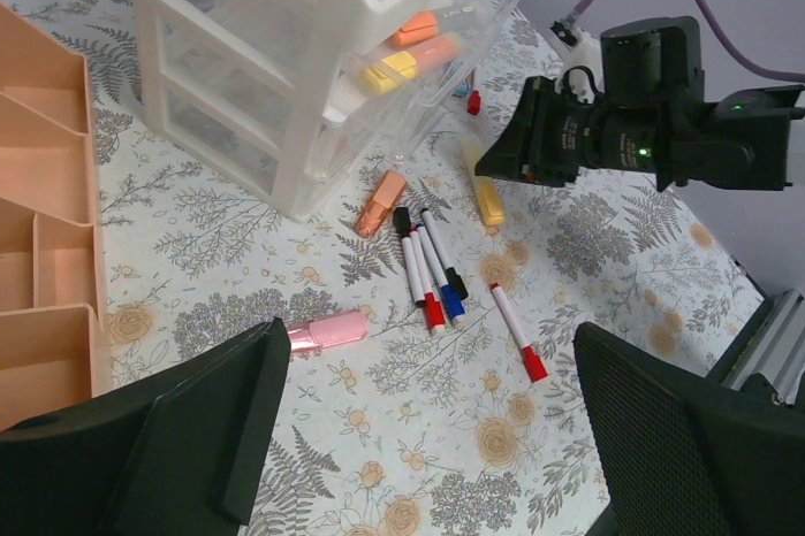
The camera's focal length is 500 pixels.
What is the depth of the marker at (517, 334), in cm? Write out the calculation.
Physical size ≈ 10.6 cm
Endpoints: (492, 283), (540, 380)
Size in the image = √((540 − 492)² + (380 − 283)²) = 108 px
Distance = focal length × physical size ÷ size in the image = 500 × 10.6 ÷ 108 = 49.1 cm
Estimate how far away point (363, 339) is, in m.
0.429
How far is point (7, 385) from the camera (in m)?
0.314
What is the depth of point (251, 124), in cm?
38.2
